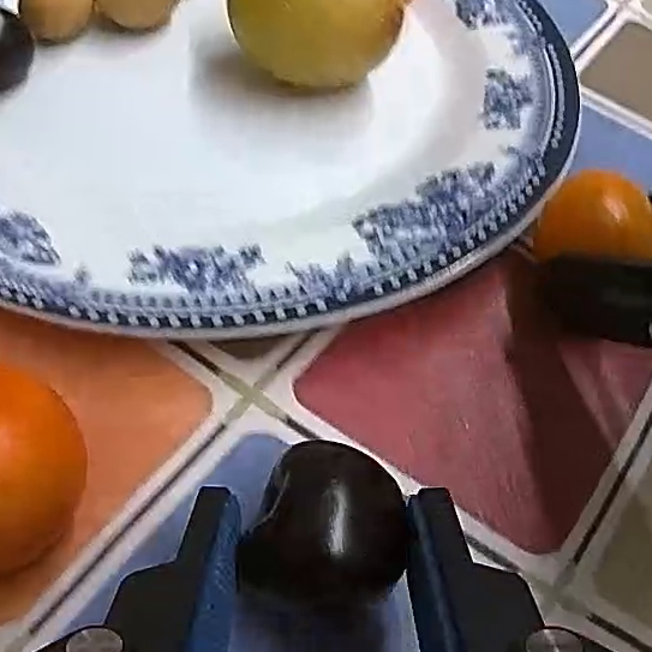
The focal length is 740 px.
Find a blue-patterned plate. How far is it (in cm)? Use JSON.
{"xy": [211, 180], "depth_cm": 18.9}
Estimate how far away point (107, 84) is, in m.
0.21
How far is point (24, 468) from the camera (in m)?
0.12
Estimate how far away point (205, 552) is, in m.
0.10
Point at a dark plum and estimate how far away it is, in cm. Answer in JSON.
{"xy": [326, 522], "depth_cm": 11.2}
